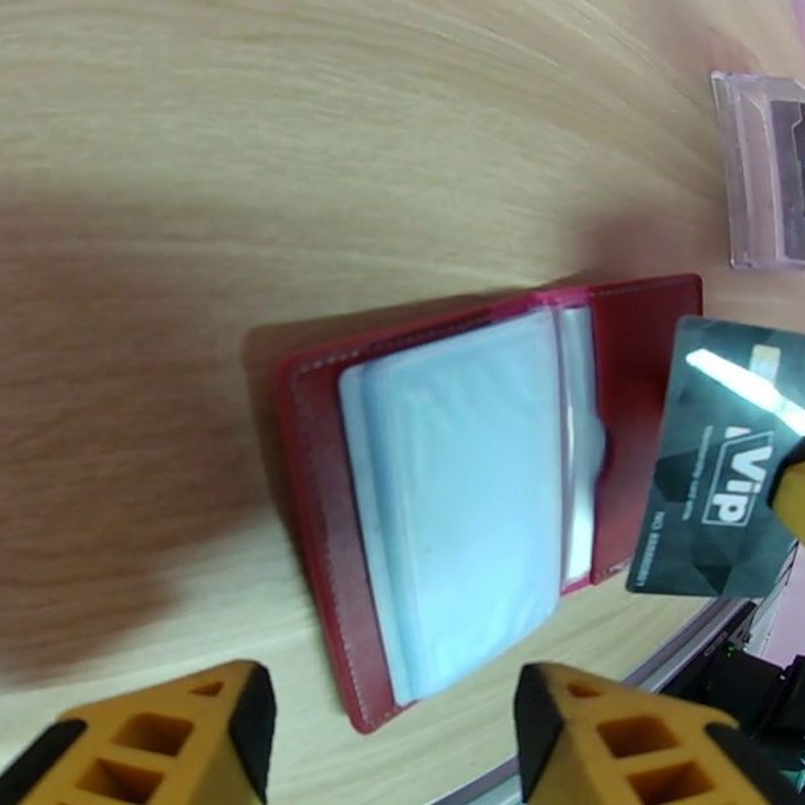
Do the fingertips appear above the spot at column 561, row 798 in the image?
Yes.
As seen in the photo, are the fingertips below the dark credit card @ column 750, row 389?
Yes.
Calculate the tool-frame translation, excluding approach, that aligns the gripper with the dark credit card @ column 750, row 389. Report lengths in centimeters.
Shift 9.3 centimeters to the right and 3.4 centimeters up.
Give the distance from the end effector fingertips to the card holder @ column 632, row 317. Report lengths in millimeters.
Distance is 129 millimeters.
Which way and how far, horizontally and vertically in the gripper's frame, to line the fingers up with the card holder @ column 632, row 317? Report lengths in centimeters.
The alignment correction needed for the card holder @ column 632, row 317 in the gripper's frame is 7.5 centimeters to the right and 3.7 centimeters up.
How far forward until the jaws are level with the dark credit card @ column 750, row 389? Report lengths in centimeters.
5.2 centimeters along the approach axis.
